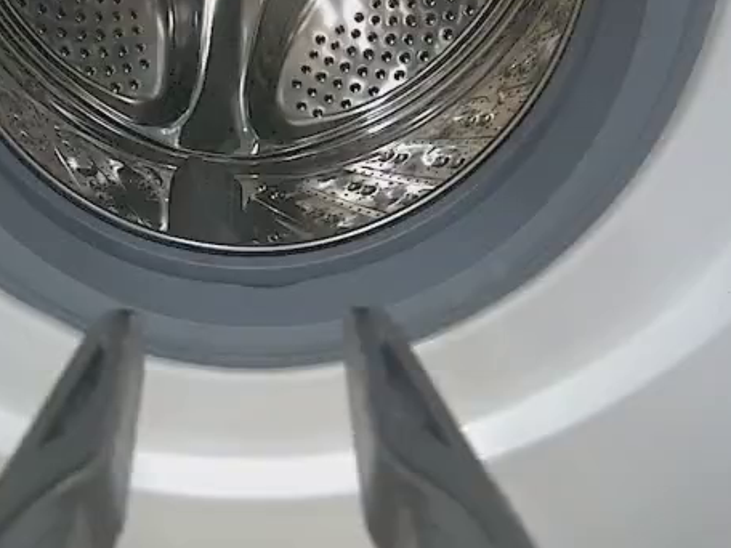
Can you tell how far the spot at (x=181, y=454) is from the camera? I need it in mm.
426 mm

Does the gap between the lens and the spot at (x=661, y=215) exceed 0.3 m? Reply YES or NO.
YES

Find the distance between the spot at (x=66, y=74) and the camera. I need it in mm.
577 mm

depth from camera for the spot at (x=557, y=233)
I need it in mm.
365 mm

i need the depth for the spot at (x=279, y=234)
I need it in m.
0.478 m

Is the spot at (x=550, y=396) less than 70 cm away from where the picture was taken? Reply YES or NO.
YES

